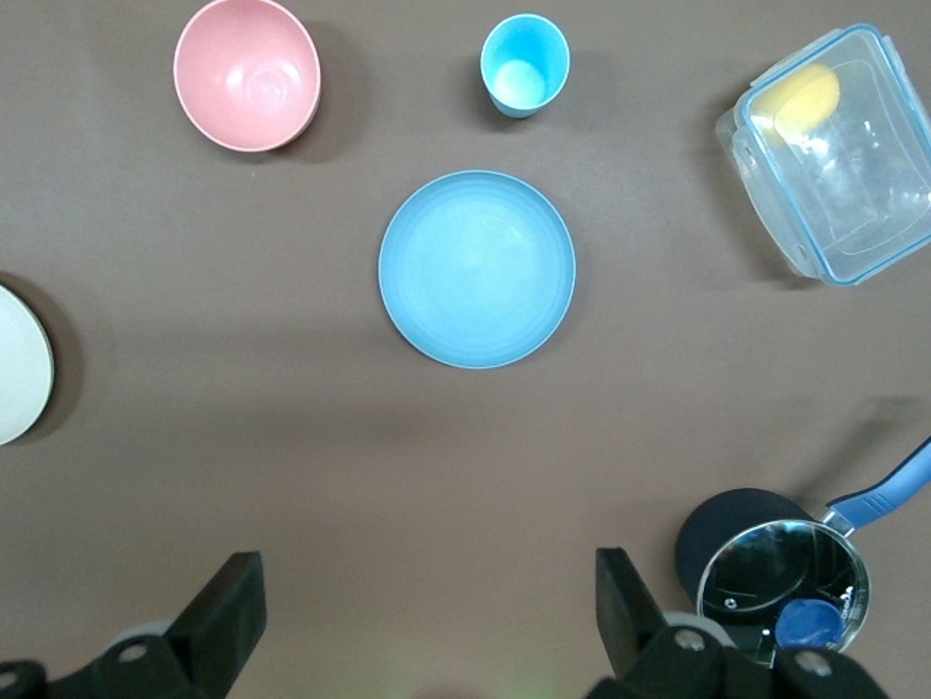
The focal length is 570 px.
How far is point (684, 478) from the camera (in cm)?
62.9
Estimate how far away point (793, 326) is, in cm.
59.6
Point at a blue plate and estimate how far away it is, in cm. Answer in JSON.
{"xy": [477, 268], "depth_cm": 59.4}
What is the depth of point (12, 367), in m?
0.60
